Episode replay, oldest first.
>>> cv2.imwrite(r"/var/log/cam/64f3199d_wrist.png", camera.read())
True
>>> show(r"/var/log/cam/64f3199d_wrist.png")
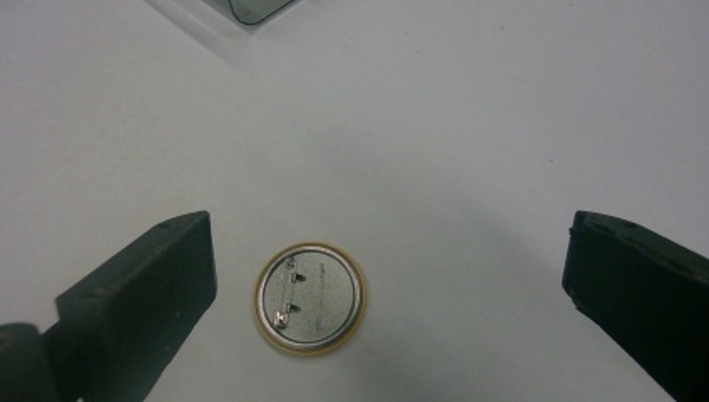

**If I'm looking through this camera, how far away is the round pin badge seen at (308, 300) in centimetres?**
14.6cm

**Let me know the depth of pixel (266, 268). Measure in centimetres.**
15.2cm

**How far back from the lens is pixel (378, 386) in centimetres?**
13.3cm

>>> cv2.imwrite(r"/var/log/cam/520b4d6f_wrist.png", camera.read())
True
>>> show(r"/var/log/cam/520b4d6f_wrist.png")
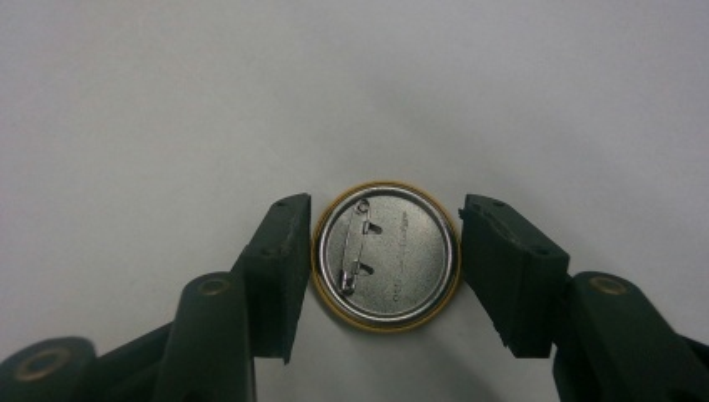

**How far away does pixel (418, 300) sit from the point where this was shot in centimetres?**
9.4cm

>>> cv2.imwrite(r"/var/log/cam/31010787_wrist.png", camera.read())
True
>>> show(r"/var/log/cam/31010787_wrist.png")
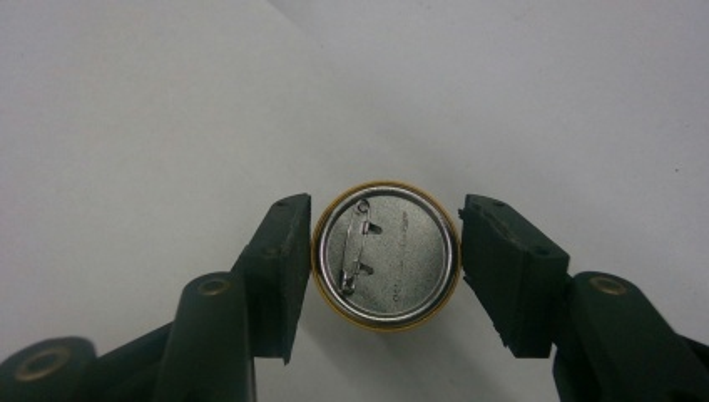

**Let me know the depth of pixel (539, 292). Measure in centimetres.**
7.1cm

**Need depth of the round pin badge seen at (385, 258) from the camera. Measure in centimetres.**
9.7cm

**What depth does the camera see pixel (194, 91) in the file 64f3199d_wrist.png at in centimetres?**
19.6cm

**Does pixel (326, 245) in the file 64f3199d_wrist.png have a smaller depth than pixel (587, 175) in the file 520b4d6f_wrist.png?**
no

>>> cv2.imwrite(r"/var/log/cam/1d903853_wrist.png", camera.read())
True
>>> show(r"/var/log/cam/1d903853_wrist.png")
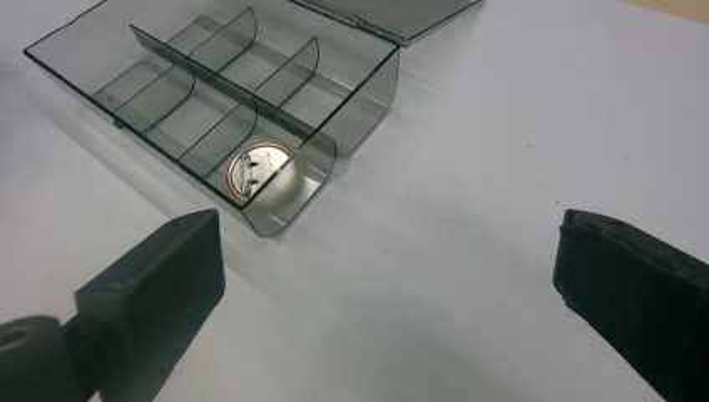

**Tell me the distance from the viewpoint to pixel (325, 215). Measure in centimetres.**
19.6cm

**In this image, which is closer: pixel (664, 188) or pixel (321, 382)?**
pixel (321, 382)

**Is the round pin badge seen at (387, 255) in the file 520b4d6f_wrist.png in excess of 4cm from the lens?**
yes

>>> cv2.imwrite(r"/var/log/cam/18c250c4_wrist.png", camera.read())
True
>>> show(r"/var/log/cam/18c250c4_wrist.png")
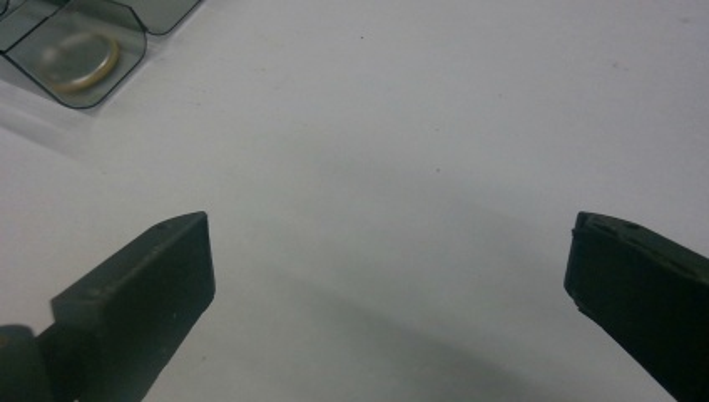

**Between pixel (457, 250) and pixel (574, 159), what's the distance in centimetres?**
7.0cm

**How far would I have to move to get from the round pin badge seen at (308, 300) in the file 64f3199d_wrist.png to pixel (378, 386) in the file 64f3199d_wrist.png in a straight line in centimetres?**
4.1cm

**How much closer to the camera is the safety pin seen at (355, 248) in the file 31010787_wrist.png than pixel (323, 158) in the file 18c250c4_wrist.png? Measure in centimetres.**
7.3cm

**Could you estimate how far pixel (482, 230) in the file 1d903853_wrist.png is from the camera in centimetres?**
18.7cm

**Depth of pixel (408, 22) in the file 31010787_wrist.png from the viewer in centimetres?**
17.1cm

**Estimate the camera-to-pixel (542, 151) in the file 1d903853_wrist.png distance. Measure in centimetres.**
20.8cm

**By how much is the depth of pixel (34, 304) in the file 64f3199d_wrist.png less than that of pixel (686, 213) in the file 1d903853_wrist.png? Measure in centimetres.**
3.8cm

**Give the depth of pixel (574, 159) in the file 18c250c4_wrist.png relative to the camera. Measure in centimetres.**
16.1cm

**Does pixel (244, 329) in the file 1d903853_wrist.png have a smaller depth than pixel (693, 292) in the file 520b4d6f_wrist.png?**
no

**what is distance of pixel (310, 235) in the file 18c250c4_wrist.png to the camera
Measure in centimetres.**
15.3cm

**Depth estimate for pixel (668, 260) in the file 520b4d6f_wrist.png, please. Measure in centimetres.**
11.0cm

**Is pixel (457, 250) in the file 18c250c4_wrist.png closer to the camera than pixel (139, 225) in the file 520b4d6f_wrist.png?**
no

